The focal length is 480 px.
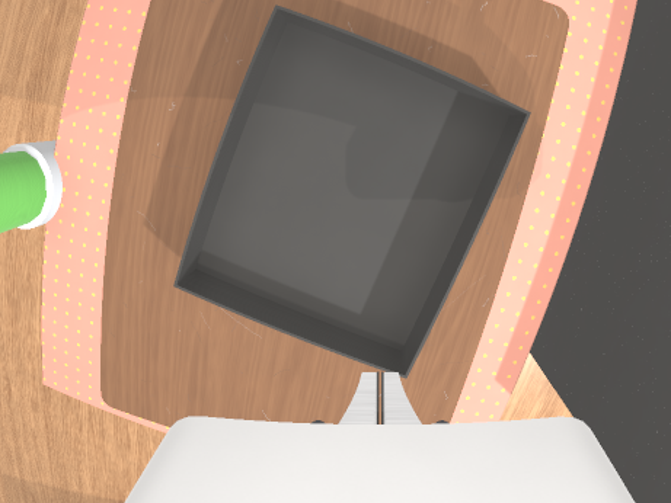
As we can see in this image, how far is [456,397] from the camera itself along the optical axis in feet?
1.561

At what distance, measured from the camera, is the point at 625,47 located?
37.6cm

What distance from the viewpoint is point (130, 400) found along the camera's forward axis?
50.6 cm

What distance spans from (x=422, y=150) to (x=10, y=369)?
161.8 cm

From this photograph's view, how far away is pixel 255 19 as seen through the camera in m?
0.398

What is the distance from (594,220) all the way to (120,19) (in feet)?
3.035

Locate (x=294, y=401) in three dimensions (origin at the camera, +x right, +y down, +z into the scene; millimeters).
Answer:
(-44, 157, 489)

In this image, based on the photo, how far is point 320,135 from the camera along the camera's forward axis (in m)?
0.417

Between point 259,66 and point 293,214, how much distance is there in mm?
135

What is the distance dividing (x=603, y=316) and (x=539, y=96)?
0.567 m

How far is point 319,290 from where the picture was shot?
0.453 metres

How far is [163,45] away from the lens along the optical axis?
0.408 metres

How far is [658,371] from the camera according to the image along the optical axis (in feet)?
1.939

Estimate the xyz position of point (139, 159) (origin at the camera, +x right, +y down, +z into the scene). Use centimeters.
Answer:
(-19.1, -8.7, 43.7)
